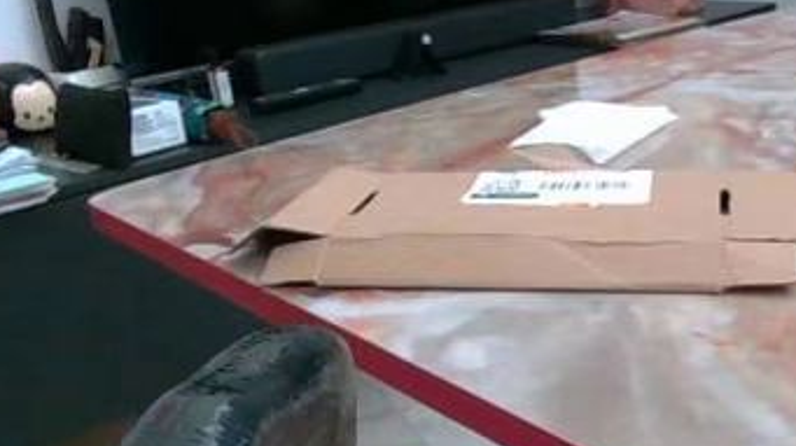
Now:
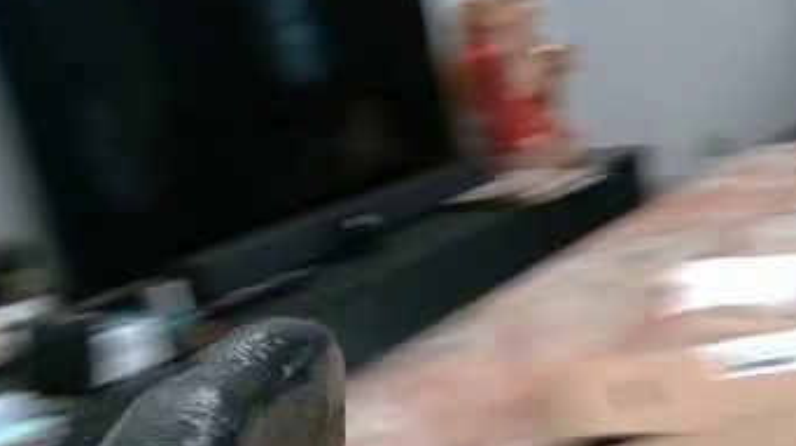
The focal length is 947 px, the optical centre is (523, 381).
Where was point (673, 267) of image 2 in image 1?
[558, 105]
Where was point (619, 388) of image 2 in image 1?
[338, 195]
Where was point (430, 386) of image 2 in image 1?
[239, 176]
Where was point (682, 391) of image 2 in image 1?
[389, 206]
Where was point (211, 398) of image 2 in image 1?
on the gripper
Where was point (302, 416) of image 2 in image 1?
on the gripper
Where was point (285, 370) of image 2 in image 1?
on the gripper
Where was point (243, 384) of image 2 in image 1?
on the gripper
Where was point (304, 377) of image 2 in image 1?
on the gripper
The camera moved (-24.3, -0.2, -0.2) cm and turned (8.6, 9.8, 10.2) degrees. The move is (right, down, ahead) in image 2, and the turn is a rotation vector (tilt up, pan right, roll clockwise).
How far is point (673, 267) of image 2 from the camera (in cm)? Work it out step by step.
Match in image 1: (558, 105)
Lens distortion: small
With the camera's turn undone = (558, 105) rotated by (-8.6, -9.8, -10.2) degrees = (361, 264)
Disparity in x = 361 − 673 = -312 px
Pixels from centre = 361 − 523 = -162 px
Depth = (focal length × move right − pixels from centre × move ahead) / disparity = (947 × (-24.3) − (-162) × (-0.2)) / (-312) = (-23012.1 − 32.4) / (-312) = -23044.5 / (-312) = 73.9 cm
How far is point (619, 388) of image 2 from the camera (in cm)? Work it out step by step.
Match in image 1: (338, 195)
Lens distortion: small
With the camera's turn undone = (338, 195) rotated by (-8.6, -9.8, -10.2) degrees = (148, 385)
Disparity in x = 148 − 619 = -471 px
Pixels from centre = 148 − 523 = -375 px
Depth = (focal length × move right − pixels from centre × move ahead) / disparity = (947 × (-24.3) − (-375) × (-0.2)) / (-471) = (-23012.1 − 75) / (-471) = -23087.1 / (-471) = 49.0 cm
